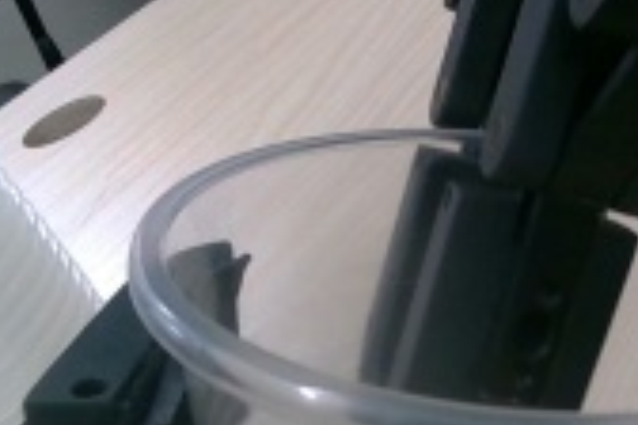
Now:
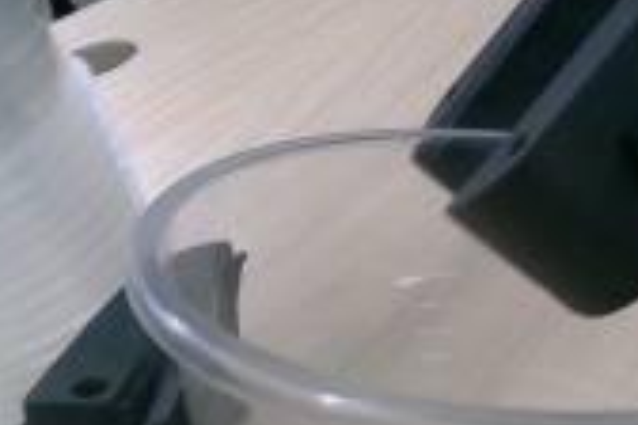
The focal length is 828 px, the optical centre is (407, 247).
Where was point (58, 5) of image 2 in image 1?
[50, 60]
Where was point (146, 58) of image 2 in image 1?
[114, 110]
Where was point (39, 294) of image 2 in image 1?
out of view
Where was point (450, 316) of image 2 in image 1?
[349, 345]
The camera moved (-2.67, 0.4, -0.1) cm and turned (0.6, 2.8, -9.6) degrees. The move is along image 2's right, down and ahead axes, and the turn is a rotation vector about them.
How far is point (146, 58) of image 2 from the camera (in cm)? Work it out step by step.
Match in image 1: (114, 110)
Lens distortion: small
Without the rotation = (114, 110) rotated by (-0.6, -2.8, 9.6) degrees = (95, 65)
Shift in x = 95 - 146 = -51 px
Pixels from centre = 95 - 407 = -312 px
Depth = (focal length * move right - pixels from centre * move ahead) / shift = (828 * (-2.67) - (-312) * (-0.1)) / (-51) = (-2210.76 - 31.2) / (-51) = -2241.96 / (-51) = 44.0 cm
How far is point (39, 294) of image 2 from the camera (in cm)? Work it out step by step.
Match in image 1: out of view, so can't triangulate
Estimated depth: about 17.1 cm
